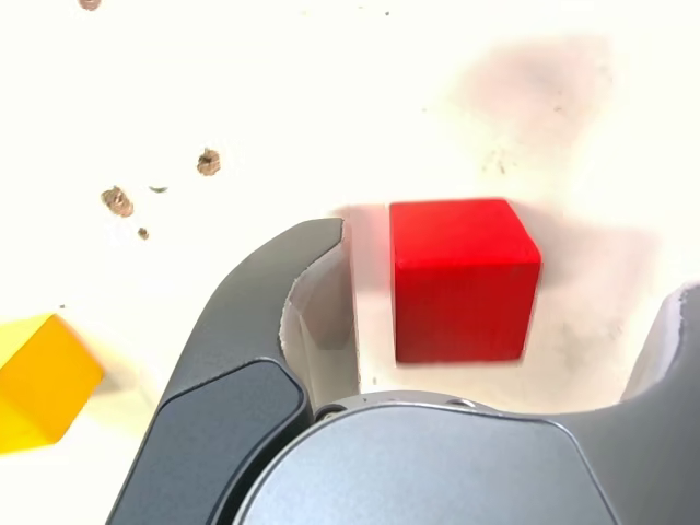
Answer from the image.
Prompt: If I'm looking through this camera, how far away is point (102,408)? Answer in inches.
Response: 8.8 inches.

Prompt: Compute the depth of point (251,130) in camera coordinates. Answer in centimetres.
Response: 14.0 centimetres.

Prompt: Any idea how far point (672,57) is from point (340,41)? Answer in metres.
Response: 0.096 metres.

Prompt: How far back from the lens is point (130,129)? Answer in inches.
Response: 5.6 inches.

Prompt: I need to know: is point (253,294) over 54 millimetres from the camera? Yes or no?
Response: Yes.

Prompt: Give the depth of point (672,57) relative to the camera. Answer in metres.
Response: 0.122 metres.

